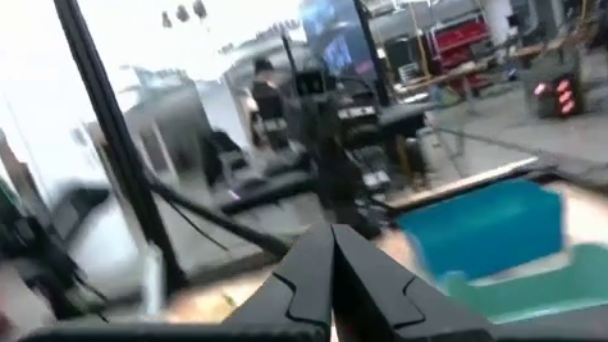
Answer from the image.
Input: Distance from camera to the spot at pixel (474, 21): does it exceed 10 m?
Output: no
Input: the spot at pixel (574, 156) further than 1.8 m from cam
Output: yes
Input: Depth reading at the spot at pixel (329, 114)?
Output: 0.57 m from the camera.
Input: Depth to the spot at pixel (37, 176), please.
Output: Close to 3.72 m.
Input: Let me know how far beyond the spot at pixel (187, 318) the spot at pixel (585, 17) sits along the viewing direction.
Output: That's about 3.61 m.
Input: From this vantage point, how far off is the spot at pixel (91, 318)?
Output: Estimated at 0.81 m.
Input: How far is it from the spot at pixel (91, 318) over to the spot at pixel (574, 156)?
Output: ~3.65 m
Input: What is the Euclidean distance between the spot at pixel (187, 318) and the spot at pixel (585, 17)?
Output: About 5.07 m, straight-line.
